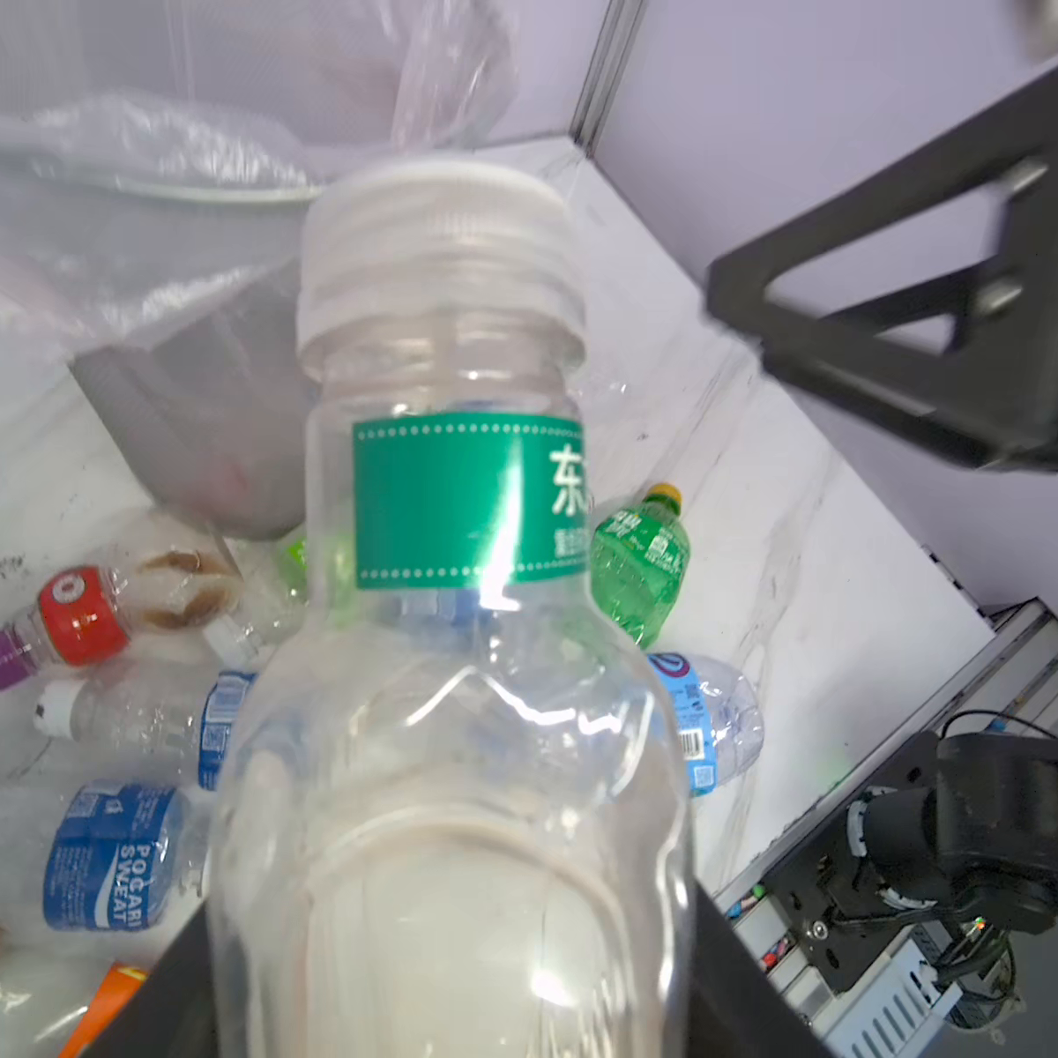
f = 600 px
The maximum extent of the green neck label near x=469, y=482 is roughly 1.2 inches.
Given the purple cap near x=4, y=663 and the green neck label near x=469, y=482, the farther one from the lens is the purple cap.
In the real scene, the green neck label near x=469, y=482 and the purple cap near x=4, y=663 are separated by 15.0 inches, point to point.
